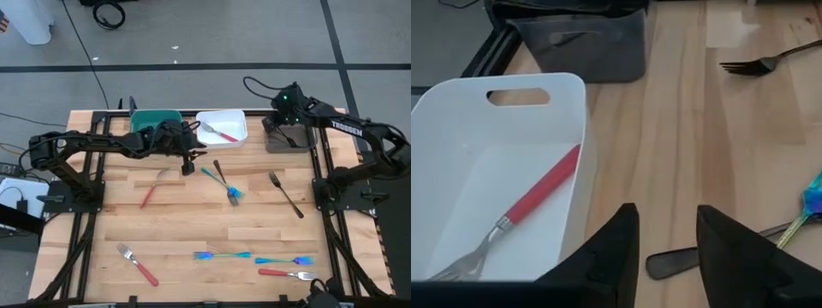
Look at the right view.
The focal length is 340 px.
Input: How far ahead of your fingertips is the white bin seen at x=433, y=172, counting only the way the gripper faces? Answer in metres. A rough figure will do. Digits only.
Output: 0.17
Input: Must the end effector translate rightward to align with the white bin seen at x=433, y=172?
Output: no
